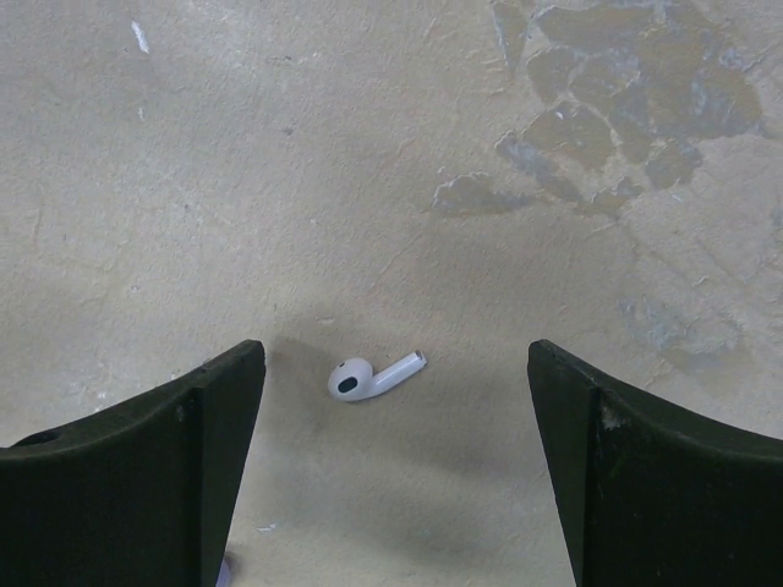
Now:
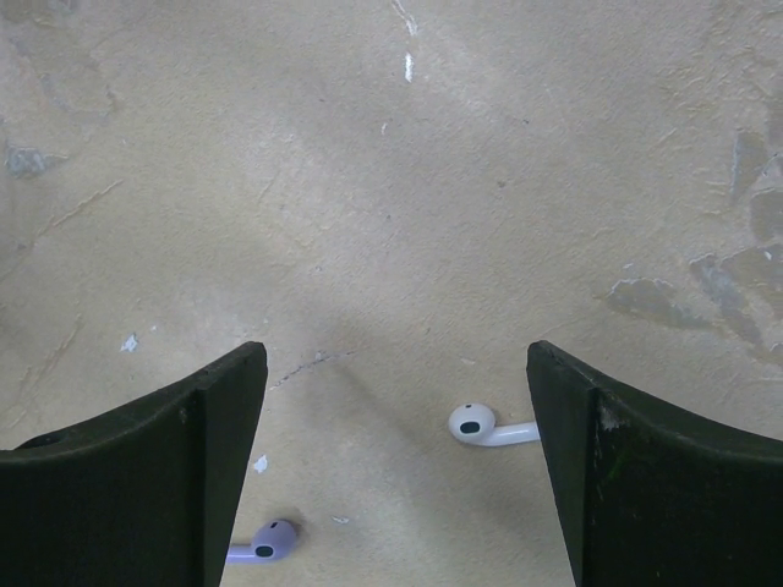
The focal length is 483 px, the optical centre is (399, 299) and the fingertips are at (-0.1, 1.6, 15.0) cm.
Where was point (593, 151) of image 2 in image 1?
[366, 66]
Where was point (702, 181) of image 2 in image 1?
[478, 63]
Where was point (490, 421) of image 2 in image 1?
[367, 371]
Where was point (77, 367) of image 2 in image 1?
out of view
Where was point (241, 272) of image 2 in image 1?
[49, 324]
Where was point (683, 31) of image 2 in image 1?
out of view
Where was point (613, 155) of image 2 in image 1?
[386, 65]
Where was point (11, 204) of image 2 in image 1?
out of view
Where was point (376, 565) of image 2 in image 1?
[320, 554]
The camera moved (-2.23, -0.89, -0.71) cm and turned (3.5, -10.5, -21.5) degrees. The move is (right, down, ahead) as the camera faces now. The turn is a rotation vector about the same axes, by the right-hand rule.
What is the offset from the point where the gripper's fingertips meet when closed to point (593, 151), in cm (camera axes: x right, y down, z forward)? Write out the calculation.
Same point in image 1: (366, 66)
Lens distortion: small
With the camera's turn undone = (366, 66) rotated by (-3.5, 10.5, 21.5) degrees = (535, 117)
Parallax in x = 535 - 593 = -58 px
Pixels from centre = 535 - 399 = 136 px
Depth = (focal length * move right - pixels from centre * move ahead) / parallax = (483 * (-2.23) - 136 * (-0.71)) / (-58) = (-1077.09 - (-96.56)) / (-58) = -980.53 / (-58) = 16.9 cm
Right of the camera ≈ 6.9 cm
Down from the camera ≈ -5.3 cm
From the fingertips = (right, down, depth) - fingertips = (6.9, -5.3, 16.9) - (-0.1, 1.6, 15.0) = (7.0, -6.9, 1.9) cm
Between the fingers? no
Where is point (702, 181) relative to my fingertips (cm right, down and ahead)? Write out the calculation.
Same point in image 1: (478, 63)
Lens distortion: small
With the camera's turn undone = (478, 63) rotated by (-3.5, 10.5, 21.5) degrees = (648, 148)
Parallax in x = 648 - 702 = -54 px
Pixels from centre = 648 - 399 = 249 px
Depth = (focal length * move right - pixels from centre * move ahead) / parallax = (483 * (-2.23) - 249 * (-0.71)) / (-54) = (-1077.09 - (-176.79)) / (-54) = -900.3 / (-54) = 16.7 cm
Right of the camera ≈ 10.7 cm
Down from the camera ≈ -4.2 cm
From the fingertips = (right, down, depth) - fingertips = (10.7, -4.2, 16.7) - (-0.1, 1.6, 15.0) = (10.8, -5.8, 1.7) cm
Between the fingers? no
